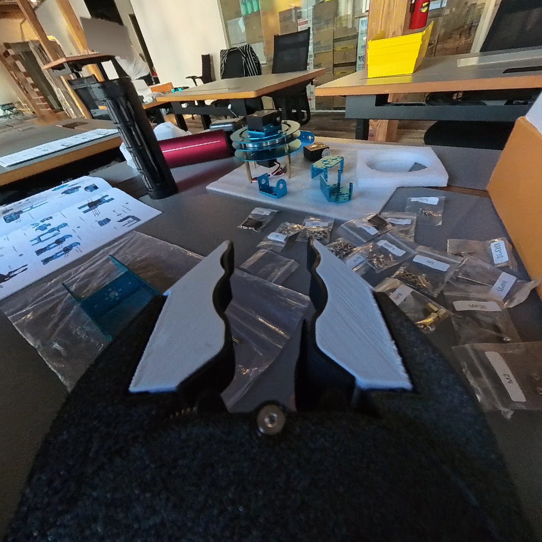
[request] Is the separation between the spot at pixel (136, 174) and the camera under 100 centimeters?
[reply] yep
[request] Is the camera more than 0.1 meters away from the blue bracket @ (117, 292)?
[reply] yep
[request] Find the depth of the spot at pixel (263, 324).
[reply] 21.8 centimeters
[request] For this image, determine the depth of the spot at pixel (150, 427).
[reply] 5.5 centimeters
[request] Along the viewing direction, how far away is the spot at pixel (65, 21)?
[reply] 473.8 centimeters
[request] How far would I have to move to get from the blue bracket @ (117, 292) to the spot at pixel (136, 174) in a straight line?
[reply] 44.0 centimeters
